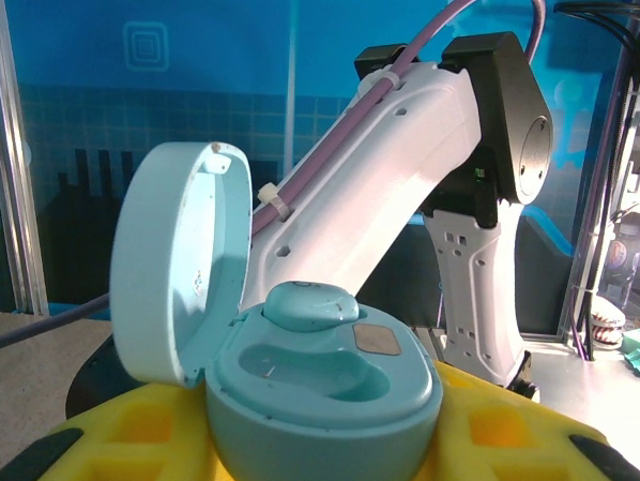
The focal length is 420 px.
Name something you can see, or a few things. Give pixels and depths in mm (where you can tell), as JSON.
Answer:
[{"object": "pale blue earbud", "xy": [309, 303], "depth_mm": 85}, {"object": "lid", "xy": [172, 262]}]

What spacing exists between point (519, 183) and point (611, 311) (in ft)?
2.06

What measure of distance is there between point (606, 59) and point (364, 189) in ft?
2.20

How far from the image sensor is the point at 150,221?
0.223 feet

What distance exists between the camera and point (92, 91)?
707 mm

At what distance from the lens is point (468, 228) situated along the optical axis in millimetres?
301

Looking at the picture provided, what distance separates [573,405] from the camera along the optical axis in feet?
1.93

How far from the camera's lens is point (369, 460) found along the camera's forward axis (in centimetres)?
6.3

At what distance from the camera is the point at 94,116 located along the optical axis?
71.9cm

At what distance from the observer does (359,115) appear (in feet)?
0.71

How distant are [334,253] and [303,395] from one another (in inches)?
4.83

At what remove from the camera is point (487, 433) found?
0.07 m

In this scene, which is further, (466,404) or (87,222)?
(87,222)

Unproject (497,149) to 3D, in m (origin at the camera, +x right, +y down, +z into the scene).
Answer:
(0.104, -0.054, 0.245)

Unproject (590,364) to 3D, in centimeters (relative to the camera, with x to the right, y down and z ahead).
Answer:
(44.8, 20.6, 68.9)

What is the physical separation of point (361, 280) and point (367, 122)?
80mm

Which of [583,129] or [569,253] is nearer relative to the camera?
[583,129]
